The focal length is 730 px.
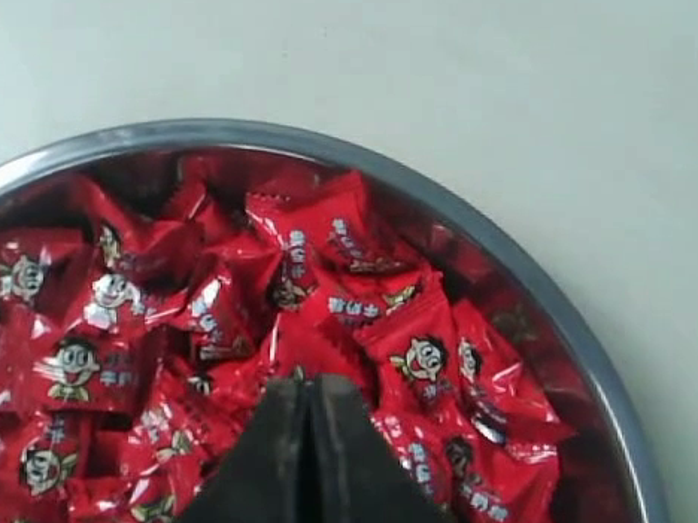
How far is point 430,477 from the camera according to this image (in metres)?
0.191

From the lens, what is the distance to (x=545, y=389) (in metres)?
0.205

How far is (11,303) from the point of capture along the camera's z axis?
0.203m

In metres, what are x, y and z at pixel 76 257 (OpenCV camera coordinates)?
(-0.079, -0.001, 0.210)

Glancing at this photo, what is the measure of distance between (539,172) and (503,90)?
0.098 feet

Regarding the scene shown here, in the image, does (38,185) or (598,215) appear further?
(598,215)

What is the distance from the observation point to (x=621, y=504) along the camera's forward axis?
0.621 feet

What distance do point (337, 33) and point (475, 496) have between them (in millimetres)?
150

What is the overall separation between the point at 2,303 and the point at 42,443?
0.140 feet

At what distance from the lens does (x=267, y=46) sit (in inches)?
9.49

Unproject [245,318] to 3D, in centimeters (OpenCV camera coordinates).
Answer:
(-2.9, 1.6, 20.8)

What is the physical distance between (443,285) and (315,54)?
8.9 centimetres

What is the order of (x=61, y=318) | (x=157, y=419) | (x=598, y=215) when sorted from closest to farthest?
1. (x=157, y=419)
2. (x=61, y=318)
3. (x=598, y=215)

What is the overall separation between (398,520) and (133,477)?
0.430 feet

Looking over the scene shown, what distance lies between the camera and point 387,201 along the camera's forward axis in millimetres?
200

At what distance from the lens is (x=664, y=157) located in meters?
0.241

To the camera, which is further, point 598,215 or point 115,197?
point 598,215

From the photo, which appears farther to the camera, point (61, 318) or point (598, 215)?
point (598, 215)

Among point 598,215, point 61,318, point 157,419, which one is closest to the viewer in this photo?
point 157,419

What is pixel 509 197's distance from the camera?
236 mm

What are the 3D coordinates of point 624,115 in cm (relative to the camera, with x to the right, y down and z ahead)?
(8.9, -4.8, 24.3)

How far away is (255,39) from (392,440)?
0.136 m

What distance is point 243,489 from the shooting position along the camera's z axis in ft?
0.271
